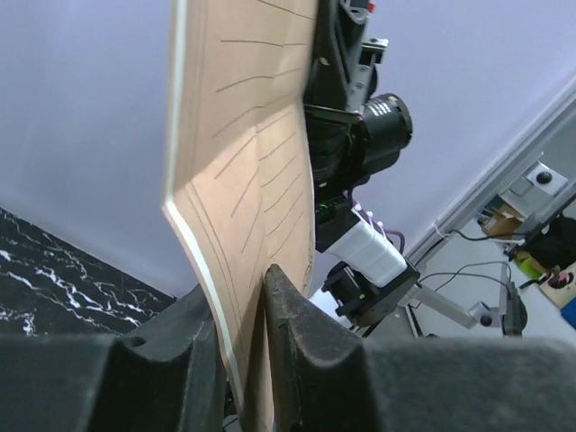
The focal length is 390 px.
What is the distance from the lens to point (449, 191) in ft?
2.62

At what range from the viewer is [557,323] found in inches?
95.42

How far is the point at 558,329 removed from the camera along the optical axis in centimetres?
239.1

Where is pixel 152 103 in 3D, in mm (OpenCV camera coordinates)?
(-253, -210, 706)

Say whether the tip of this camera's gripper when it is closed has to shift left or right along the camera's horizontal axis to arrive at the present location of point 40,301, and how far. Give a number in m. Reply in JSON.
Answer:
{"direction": "left", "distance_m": 0.430}

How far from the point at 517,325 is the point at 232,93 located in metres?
0.79

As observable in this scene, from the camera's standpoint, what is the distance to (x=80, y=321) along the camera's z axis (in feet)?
2.22

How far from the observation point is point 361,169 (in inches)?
15.28

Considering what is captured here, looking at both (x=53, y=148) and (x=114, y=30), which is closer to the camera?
(x=114, y=30)

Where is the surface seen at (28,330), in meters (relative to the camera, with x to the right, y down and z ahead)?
(-0.431, 0.191, 0.603)

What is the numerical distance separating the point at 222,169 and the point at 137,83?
67.6 centimetres

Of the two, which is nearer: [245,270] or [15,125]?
[245,270]

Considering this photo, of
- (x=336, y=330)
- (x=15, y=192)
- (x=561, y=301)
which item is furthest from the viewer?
(x=561, y=301)

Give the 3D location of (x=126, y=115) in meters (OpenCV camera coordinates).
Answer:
(-0.307, -0.191, 0.716)

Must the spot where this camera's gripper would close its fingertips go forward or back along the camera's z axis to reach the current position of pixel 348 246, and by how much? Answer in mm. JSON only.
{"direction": "forward", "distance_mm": 302}

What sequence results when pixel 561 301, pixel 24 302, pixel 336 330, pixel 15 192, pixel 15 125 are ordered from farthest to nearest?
pixel 561 301
pixel 15 192
pixel 15 125
pixel 24 302
pixel 336 330

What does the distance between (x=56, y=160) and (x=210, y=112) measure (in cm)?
80.7

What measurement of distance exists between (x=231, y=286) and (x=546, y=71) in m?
0.79

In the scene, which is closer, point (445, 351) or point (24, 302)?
point (445, 351)

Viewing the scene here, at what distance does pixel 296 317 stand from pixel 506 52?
0.75 m

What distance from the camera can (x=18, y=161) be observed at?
761 mm

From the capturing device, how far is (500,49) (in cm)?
67.5

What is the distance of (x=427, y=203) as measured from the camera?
2.661 ft

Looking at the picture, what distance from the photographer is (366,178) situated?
40.2cm

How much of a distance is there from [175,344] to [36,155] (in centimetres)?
85.8

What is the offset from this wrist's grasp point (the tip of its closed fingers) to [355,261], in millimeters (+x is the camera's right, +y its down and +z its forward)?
(98, 37, 342)

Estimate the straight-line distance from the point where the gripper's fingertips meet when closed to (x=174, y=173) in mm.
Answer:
72
